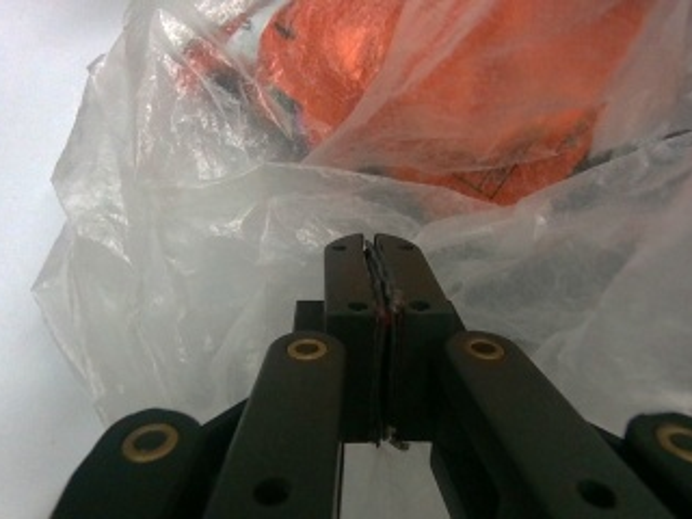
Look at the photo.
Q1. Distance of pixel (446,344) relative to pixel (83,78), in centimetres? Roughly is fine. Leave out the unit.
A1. 17

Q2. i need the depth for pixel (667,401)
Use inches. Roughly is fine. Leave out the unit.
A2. 5

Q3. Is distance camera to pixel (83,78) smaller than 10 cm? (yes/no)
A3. no

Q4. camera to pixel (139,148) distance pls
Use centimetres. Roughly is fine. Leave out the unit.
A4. 16

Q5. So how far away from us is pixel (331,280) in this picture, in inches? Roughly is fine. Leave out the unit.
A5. 4

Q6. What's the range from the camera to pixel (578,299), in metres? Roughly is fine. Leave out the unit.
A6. 0.14

